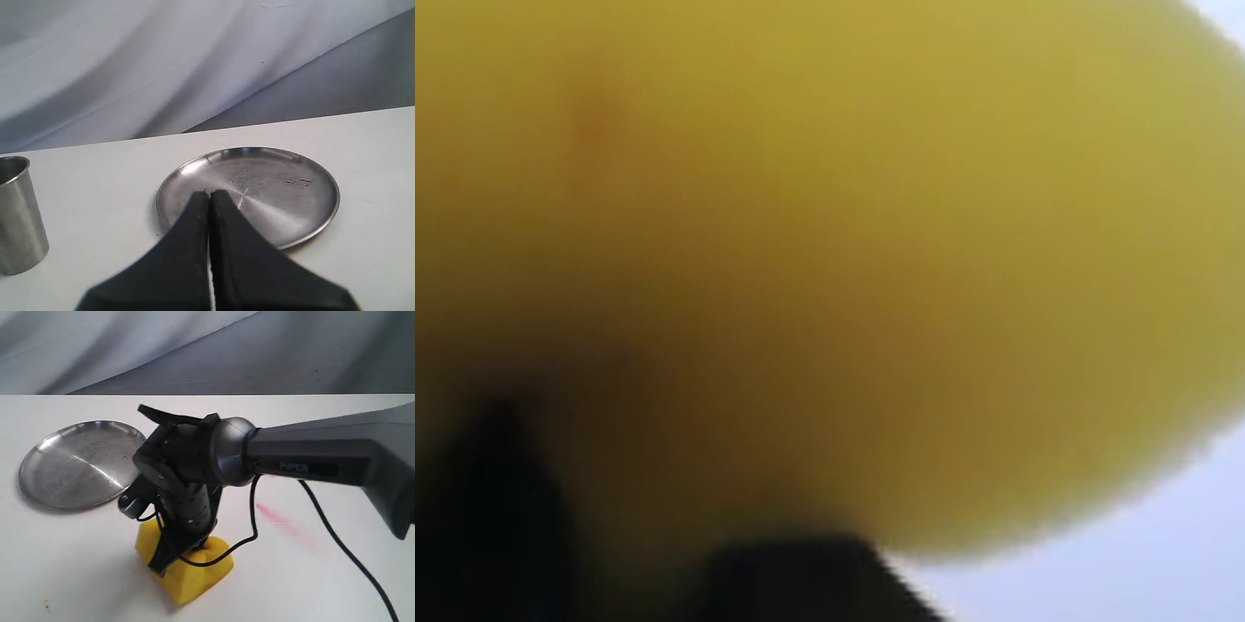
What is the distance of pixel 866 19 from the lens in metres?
0.12

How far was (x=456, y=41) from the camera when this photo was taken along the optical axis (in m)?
0.11

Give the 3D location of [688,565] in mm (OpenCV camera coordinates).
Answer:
(-8, 15, 92)

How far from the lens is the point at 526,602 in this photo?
84 mm

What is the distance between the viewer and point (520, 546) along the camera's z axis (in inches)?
3.51

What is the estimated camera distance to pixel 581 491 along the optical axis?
0.322ft

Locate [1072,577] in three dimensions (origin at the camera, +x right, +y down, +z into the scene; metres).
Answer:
(0.024, 0.027, 0.166)

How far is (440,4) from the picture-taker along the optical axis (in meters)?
0.11

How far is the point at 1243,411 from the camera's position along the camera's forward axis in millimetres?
161

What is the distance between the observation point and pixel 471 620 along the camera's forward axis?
0.08 metres

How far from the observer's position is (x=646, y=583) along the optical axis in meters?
0.10
